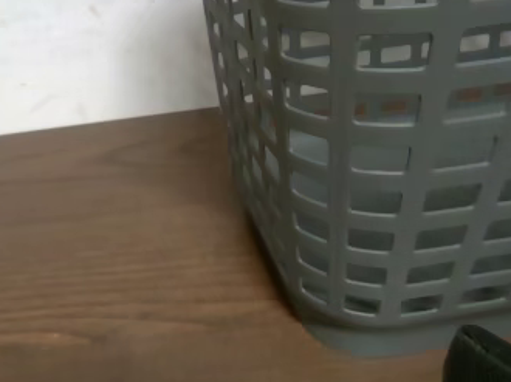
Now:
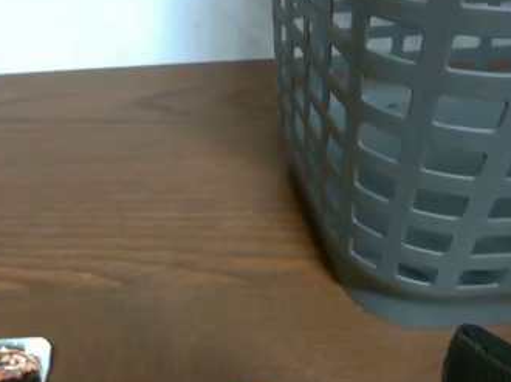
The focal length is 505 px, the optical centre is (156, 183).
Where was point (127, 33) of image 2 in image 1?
[85, 92]
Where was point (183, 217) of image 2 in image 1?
[147, 268]
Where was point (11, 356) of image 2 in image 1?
out of view
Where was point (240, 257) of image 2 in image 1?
[203, 303]
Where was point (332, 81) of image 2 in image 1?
[264, 134]
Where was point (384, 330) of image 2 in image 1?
[343, 362]
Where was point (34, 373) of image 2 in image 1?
out of view
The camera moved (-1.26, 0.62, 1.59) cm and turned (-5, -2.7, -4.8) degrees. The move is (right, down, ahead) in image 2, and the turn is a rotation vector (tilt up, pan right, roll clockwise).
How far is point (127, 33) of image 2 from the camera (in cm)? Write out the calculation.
Match in image 1: (85, 92)
Lens distortion: small
Corrected for the turn = (85, 92) rotated by (5, 2.7, 4.8) degrees = (118, 42)
Shift in x = 118 − 127 = -9 px, too small to triangulate
Depth by eye ≈ 58.3 cm
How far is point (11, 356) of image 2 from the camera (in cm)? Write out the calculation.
Match in image 1: out of view, so can't triangulate
Depth by eye ≈ 27.1 cm
